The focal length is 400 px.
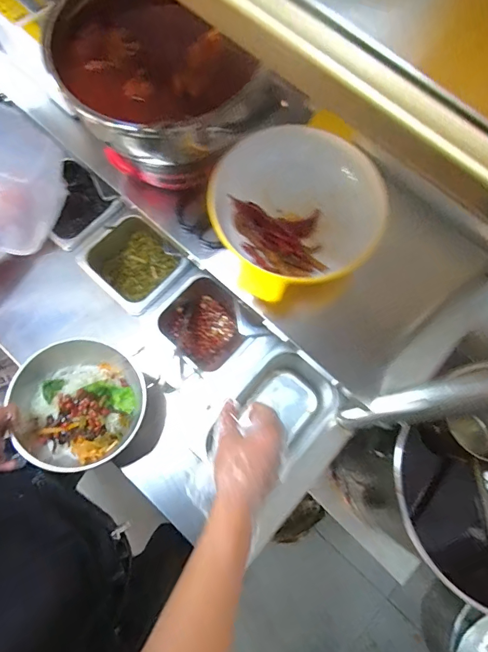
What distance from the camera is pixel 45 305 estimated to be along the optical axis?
88.4 cm

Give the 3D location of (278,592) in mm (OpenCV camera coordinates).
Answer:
(112, 874, 1329)

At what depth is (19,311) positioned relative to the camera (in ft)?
2.85

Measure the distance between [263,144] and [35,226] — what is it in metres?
0.37

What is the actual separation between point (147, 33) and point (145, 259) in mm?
399

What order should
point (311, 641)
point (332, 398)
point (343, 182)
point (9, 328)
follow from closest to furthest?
point (343, 182), point (332, 398), point (9, 328), point (311, 641)

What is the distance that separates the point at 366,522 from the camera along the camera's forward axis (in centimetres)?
99.3

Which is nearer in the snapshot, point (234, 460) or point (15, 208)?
point (234, 460)

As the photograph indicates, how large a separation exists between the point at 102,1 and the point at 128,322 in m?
0.61

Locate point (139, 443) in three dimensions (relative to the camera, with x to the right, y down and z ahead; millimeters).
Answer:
(-189, 212, 733)

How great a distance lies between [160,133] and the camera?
0.45 meters

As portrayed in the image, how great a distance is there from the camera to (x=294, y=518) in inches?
50.31

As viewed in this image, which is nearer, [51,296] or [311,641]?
[51,296]

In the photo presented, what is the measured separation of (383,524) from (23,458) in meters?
0.82

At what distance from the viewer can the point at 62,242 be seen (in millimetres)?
771

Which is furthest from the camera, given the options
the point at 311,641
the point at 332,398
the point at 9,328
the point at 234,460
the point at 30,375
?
the point at 311,641

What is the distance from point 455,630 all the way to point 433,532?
452mm

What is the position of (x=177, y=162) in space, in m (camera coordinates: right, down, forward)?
(-0.084, -0.206, 0.511)

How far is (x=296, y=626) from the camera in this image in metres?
1.29

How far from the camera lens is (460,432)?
758 mm

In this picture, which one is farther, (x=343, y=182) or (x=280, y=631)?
(x=280, y=631)

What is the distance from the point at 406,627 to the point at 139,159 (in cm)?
143.1

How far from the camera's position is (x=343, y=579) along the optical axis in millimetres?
1285
